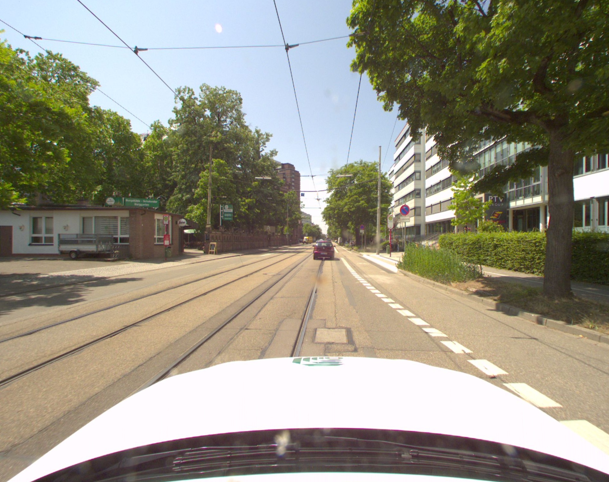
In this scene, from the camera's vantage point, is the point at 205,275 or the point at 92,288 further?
the point at 205,275

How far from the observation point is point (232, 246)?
3727 centimetres

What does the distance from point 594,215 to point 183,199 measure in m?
41.5

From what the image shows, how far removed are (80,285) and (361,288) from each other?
9.27 meters

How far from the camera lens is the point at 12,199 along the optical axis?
1307cm

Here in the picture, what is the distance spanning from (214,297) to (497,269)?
1368 centimetres

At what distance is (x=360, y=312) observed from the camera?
645 centimetres

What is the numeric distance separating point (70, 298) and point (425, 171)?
54053 mm

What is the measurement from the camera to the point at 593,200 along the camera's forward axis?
18907mm

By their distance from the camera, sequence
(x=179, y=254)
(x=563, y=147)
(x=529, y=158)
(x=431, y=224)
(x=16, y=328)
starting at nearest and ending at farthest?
(x=16, y=328)
(x=563, y=147)
(x=529, y=158)
(x=179, y=254)
(x=431, y=224)

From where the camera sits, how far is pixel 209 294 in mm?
8743

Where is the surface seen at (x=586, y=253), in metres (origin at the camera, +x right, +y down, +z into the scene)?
(9.23, 0.42, 9.89)

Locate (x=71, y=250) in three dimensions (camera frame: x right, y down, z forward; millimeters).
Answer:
(-13997, 561, 19214)

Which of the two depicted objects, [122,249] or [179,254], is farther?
[179,254]

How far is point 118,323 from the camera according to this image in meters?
5.74

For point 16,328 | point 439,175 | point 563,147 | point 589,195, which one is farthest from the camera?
point 439,175

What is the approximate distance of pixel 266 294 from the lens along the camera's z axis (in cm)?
855

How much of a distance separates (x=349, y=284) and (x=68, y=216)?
20.4 m

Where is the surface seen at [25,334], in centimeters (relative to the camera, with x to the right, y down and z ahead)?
(-445, 147, 512)

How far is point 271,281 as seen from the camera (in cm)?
1144

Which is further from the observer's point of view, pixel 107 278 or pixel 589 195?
pixel 589 195

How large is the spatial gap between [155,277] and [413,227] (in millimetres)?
48945

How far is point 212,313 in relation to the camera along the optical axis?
21.2 ft
